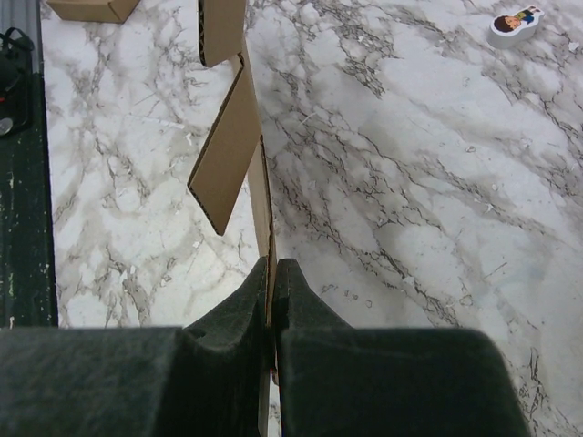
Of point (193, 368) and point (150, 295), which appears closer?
point (193, 368)

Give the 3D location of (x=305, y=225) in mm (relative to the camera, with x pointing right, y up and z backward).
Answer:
(11, -5, -324)

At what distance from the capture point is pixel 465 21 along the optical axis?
380 mm

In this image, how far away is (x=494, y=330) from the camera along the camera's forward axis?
0.257m

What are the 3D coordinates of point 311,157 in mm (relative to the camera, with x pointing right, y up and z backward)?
(17, 61, -352)

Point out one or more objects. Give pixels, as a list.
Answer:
- thin cardboard (237, 118)

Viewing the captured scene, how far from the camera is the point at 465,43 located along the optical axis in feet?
1.208

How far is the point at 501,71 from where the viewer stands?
1.131 feet

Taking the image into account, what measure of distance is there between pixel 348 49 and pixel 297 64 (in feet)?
0.194

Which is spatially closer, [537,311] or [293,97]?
[537,311]

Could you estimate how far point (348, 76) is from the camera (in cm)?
38.3

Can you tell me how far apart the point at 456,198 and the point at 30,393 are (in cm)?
31.8

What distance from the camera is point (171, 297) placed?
324 millimetres

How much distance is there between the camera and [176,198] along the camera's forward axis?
1.208 ft

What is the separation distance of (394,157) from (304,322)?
27.8 centimetres

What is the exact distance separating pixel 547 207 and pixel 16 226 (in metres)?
0.532

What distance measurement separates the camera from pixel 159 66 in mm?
461

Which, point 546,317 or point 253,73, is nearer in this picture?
point 546,317
